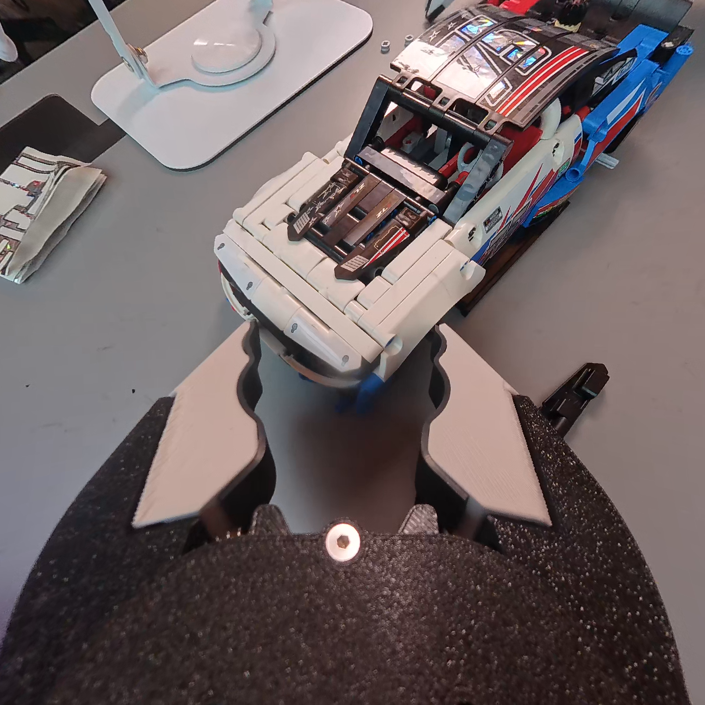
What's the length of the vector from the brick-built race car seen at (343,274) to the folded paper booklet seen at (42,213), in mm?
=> I'd say 239 mm.
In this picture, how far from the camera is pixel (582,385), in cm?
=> 14.4 cm.
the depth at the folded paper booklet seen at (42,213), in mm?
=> Looks like 208 mm.
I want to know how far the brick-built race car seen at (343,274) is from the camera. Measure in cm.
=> It's roughly 12.7 cm from the lens.
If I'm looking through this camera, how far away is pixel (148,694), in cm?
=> I'd say 3.7 cm.
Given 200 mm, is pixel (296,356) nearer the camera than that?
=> yes
